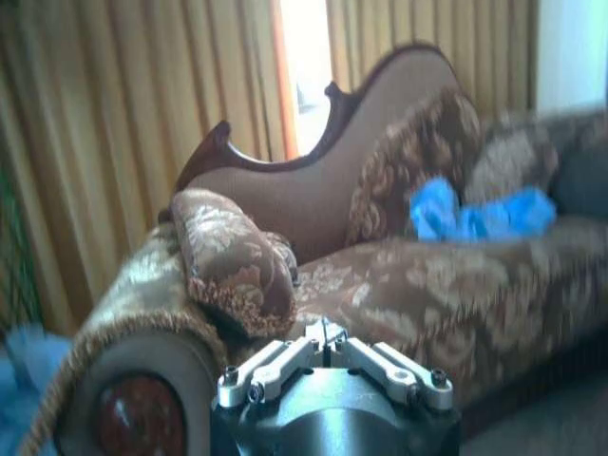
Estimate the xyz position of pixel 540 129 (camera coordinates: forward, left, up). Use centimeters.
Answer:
(126.8, -95.7, 31.4)

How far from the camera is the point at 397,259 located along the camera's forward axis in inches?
42.14

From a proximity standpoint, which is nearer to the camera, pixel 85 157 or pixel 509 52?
pixel 85 157

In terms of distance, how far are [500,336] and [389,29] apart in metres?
2.026

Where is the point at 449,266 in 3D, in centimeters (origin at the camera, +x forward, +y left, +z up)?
(91.6, -42.0, -7.9)

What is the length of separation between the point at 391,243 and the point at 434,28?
6.103 ft

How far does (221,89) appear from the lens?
1.976 meters

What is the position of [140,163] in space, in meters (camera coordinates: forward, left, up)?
(1.886, 1.033, 0.309)

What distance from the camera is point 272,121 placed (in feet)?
6.780

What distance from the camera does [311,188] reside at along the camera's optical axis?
1563 millimetres

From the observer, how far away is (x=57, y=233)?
1.788 m

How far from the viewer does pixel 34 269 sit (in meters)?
1.755

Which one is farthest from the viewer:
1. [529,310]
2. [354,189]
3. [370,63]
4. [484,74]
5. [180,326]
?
[484,74]

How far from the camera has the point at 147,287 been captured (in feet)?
2.406

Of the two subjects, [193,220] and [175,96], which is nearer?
[193,220]

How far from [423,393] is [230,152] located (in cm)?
147.1

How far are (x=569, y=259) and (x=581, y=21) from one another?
1842 mm

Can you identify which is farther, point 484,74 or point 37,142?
point 484,74

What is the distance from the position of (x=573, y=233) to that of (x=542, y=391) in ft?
1.326

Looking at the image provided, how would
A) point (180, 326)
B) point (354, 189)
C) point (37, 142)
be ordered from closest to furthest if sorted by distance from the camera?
point (180, 326), point (354, 189), point (37, 142)

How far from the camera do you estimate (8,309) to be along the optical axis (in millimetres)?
1709

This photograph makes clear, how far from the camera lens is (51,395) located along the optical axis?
1.740 ft

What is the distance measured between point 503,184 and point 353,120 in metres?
0.769
